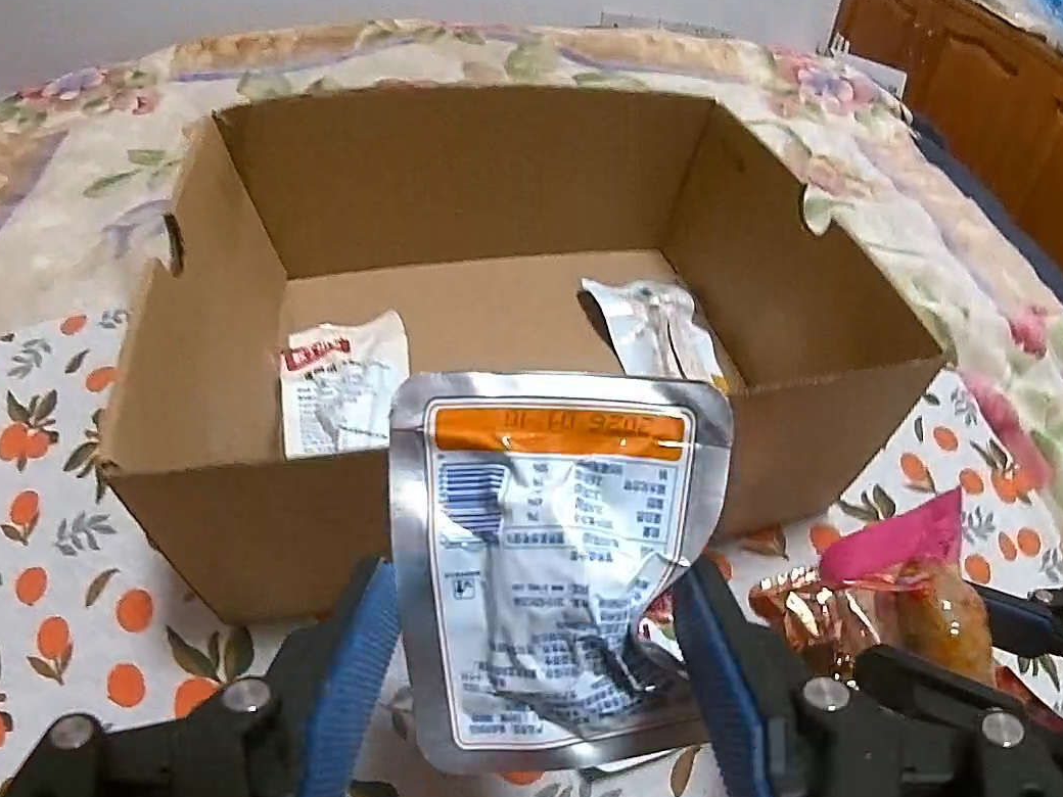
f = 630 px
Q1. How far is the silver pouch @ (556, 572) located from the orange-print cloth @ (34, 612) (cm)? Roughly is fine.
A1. 28 centimetres

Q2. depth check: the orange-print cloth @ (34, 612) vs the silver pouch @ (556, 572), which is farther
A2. the orange-print cloth

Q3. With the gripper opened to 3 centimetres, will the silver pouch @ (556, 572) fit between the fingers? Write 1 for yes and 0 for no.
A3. 0

